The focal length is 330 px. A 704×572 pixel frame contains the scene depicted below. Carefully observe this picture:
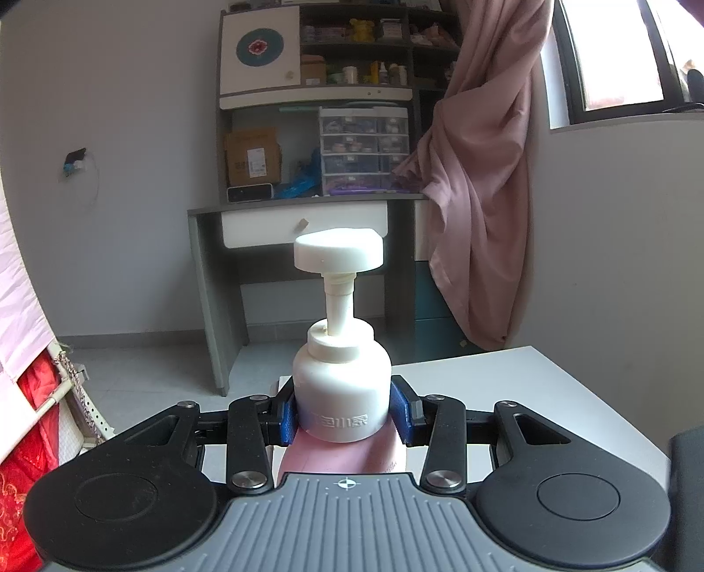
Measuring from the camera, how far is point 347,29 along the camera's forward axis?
1.22m

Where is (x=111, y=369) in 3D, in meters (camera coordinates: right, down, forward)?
(-1.316, 0.380, 1.440)

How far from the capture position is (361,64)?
4.316 feet

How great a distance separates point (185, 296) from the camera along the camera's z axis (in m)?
1.68

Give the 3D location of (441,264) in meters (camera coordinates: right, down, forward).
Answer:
(0.329, -0.132, 1.151)

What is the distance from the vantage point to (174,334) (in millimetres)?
1724

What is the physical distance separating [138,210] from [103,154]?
46.8 cm

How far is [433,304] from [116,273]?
5.761ft

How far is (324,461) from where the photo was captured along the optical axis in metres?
0.11

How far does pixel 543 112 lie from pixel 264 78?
1.16 meters

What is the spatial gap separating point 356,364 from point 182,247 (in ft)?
5.83

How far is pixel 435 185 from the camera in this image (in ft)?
3.61

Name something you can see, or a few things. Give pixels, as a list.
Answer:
- window [615,56]

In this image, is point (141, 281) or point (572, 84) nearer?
point (572, 84)

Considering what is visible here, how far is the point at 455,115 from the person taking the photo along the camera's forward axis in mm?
1079

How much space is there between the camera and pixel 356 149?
1.31 metres

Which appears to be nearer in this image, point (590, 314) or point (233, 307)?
point (590, 314)

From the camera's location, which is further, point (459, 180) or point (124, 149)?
point (124, 149)
